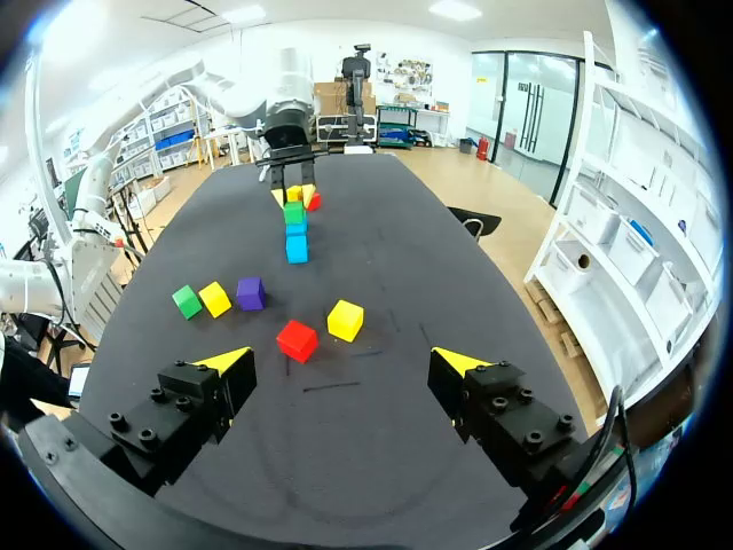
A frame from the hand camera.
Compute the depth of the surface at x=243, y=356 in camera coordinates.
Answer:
About 9.0 centimeters.
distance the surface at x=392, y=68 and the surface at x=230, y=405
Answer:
498.2 centimeters
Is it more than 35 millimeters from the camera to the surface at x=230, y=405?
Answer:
yes
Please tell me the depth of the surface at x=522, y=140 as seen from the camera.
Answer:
The camera is 285.8 centimeters from the surface at x=522, y=140.
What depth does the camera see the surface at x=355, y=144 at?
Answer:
Looks like 256.8 centimeters.
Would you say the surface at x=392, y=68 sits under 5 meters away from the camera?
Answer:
yes
